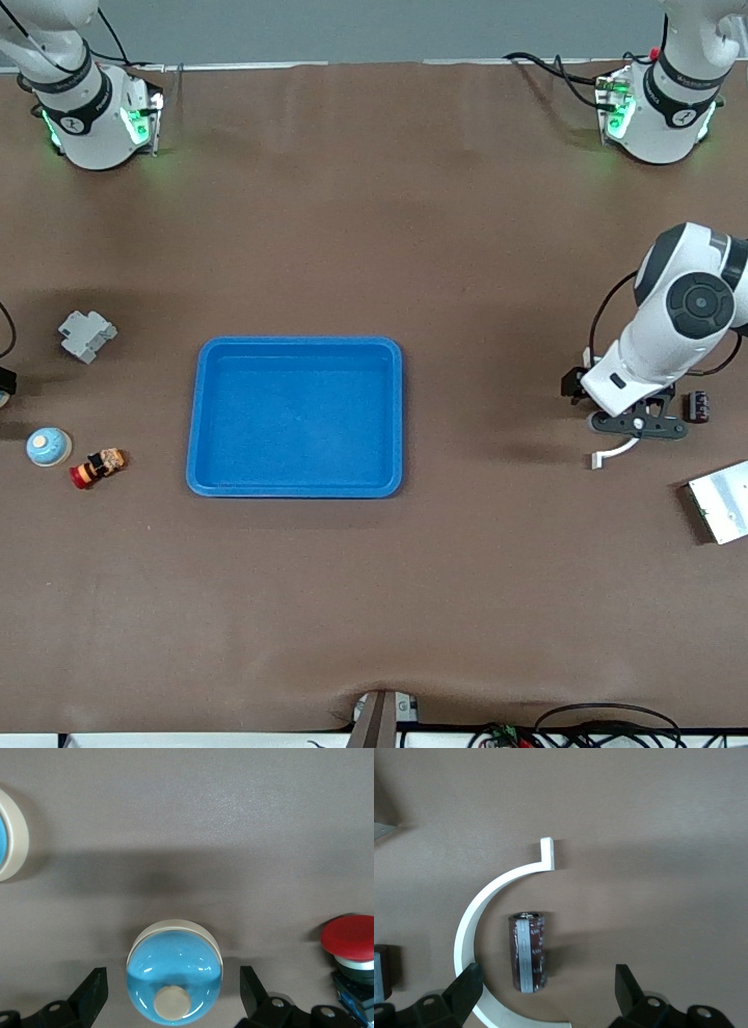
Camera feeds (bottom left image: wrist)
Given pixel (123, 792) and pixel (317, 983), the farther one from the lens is pixel (317, 983).
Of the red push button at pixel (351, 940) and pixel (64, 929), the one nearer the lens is the red push button at pixel (351, 940).
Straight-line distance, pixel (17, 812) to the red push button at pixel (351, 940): 8.3 inches.
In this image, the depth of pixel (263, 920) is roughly 5.9 inches.
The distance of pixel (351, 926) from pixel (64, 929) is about 7.3 inches.
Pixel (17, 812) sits 5.3 inches from the camera.
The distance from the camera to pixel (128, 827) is 5.4 inches.
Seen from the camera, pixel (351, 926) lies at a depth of 5.4 inches.
